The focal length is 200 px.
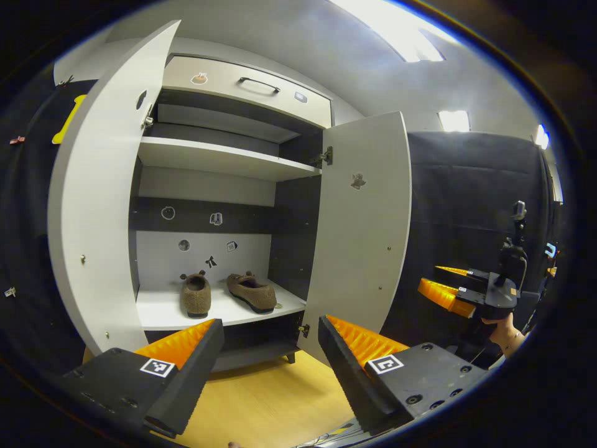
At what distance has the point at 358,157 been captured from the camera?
0.46 metres

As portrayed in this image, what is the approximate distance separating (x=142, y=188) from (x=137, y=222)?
4.95 inches

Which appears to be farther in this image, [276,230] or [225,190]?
[276,230]

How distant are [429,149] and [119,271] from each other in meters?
1.22

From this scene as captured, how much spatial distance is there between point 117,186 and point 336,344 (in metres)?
0.32

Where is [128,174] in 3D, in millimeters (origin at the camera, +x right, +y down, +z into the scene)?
(-276, -97, 230)

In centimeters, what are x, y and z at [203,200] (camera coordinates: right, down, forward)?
(-31.4, -9.0, 60.0)

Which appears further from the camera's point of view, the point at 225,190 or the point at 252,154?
the point at 225,190

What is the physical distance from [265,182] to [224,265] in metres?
0.39

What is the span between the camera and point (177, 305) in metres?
0.42

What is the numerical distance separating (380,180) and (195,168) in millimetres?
534

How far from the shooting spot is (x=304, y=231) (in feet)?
2.03

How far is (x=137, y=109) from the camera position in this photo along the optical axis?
17.2 centimetres

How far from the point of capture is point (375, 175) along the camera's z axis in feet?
1.39

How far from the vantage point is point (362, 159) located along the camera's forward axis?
45.4cm

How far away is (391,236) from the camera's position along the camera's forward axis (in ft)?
1.27

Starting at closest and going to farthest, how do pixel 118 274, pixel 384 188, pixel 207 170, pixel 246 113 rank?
pixel 118 274, pixel 384 188, pixel 246 113, pixel 207 170

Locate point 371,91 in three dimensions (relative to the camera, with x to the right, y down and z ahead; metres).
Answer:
(0.837, -1.549, 1.534)

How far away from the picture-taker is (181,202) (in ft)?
1.83

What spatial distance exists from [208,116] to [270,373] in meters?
1.00

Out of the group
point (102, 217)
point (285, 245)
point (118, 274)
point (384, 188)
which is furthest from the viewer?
point (285, 245)

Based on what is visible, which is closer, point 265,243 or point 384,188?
point 384,188

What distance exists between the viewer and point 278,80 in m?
0.44
